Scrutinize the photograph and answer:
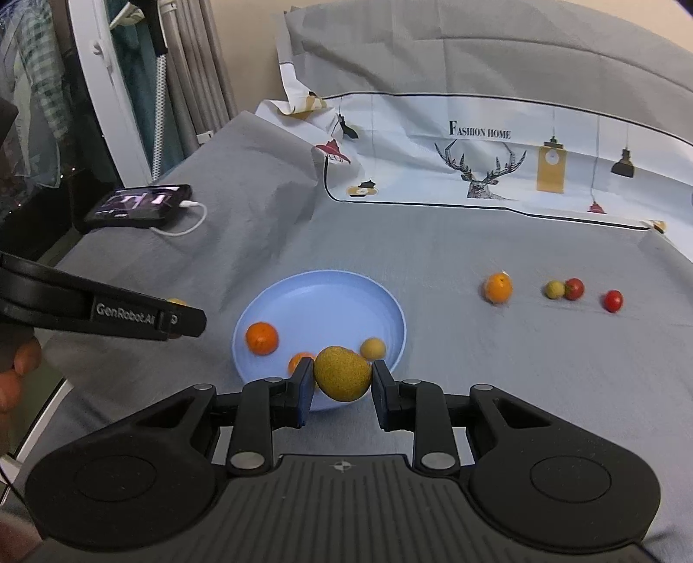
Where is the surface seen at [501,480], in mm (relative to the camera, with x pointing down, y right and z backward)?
(35, 29, -48)

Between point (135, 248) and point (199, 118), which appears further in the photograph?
point (199, 118)

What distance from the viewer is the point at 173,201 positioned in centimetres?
33.9

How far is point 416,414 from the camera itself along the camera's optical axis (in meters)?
0.078

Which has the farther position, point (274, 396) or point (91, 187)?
point (91, 187)

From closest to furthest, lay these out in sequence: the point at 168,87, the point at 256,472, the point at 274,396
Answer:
1. the point at 256,472
2. the point at 274,396
3. the point at 168,87

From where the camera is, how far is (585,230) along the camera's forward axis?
0.447 meters

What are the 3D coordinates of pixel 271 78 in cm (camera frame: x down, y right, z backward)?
(-65.3, -22.5, -82.7)

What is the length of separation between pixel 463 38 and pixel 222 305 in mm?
629

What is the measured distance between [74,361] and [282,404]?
284mm

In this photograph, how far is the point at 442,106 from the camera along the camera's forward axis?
0.538 metres

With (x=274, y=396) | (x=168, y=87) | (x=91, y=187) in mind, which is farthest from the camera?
(x=91, y=187)

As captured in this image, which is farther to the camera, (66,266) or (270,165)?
(270,165)

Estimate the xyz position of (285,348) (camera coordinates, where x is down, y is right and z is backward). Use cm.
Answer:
(6.7, -6.8, -36.7)

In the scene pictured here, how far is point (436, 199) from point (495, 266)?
200 millimetres

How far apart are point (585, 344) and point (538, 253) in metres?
0.173

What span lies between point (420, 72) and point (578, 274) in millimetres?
466

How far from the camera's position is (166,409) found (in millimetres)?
75

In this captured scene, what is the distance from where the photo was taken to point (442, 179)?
61.5 cm

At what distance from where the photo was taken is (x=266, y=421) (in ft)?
0.239

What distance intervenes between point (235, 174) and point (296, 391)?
40.7 cm

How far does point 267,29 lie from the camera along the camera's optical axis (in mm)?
709

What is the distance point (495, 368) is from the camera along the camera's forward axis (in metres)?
0.323
